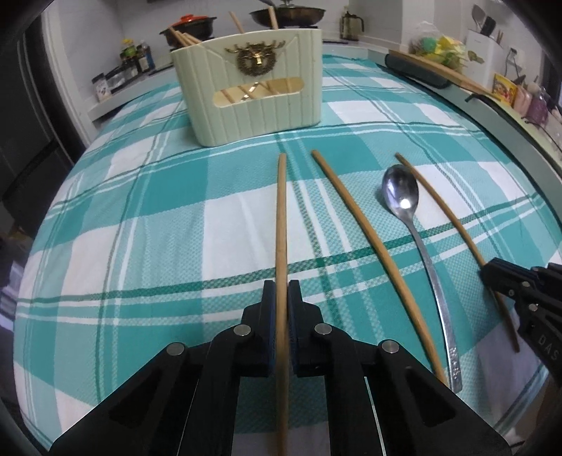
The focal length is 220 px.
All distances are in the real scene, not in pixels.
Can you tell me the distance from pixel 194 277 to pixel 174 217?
0.209 ft

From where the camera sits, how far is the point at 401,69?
1.324 feet

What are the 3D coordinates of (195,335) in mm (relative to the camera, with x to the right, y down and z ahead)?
(-50, 62, 113)

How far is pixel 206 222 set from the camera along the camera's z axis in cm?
16.2

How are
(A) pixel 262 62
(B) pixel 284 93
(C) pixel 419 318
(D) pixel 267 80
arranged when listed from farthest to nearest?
1. (B) pixel 284 93
2. (D) pixel 267 80
3. (A) pixel 262 62
4. (C) pixel 419 318

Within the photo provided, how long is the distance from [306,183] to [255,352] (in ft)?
0.47

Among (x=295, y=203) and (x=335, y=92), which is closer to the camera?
(x=295, y=203)

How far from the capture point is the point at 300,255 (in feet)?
0.46

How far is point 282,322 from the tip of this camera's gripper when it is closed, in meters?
0.02

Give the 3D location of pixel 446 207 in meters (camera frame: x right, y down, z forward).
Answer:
(0.150, -0.022, 0.151)

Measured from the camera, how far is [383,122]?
9.62 inches

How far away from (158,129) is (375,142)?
32.7 centimetres

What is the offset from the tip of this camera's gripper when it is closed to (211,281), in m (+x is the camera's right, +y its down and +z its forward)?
(-0.043, -0.003, 0.003)

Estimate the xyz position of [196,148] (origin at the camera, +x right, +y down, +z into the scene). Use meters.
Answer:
(-0.098, -0.100, 0.233)

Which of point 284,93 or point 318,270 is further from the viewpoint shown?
point 284,93

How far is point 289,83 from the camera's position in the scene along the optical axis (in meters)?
0.19

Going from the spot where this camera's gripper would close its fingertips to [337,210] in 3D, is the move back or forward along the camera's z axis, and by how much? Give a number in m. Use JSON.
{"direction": "forward", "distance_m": 0.029}

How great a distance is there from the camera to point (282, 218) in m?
0.15

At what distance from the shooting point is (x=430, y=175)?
7.03 inches

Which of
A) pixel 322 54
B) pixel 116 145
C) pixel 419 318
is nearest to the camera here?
pixel 419 318

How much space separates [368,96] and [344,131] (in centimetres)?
16.3

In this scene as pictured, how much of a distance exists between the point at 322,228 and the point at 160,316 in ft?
0.42

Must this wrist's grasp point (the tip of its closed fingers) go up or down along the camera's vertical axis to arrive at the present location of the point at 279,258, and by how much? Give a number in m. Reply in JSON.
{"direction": "up", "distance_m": 0.018}

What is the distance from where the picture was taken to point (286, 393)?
89mm

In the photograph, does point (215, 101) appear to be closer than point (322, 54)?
Yes

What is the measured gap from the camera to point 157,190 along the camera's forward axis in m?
0.19

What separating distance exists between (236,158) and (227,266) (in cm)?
12.2
